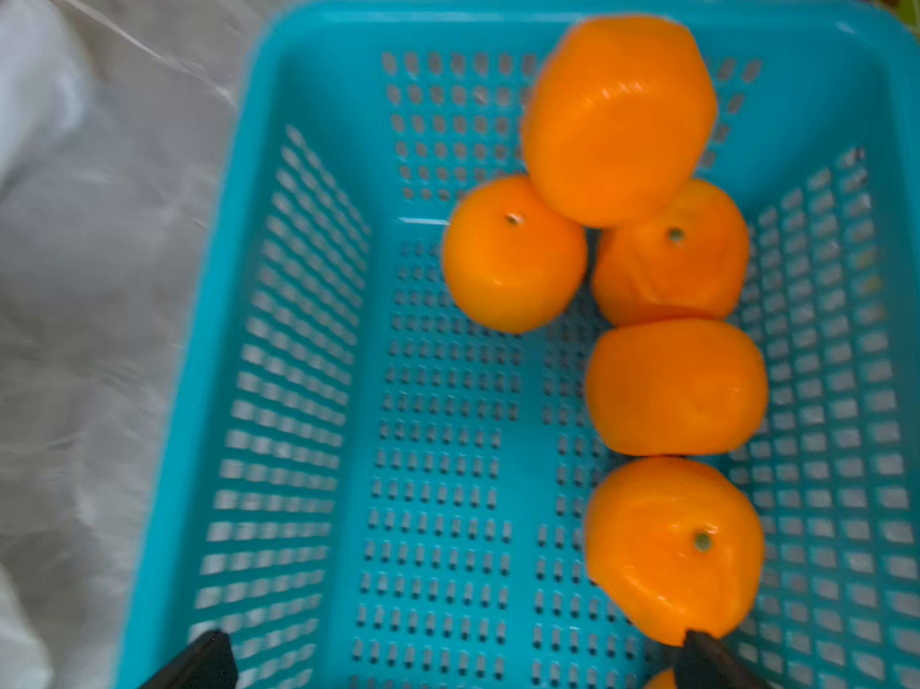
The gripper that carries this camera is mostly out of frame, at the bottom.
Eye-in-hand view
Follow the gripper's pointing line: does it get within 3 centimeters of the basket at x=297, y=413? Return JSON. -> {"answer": false}
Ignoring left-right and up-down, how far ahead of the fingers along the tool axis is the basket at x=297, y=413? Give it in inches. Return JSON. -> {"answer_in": 4.8}
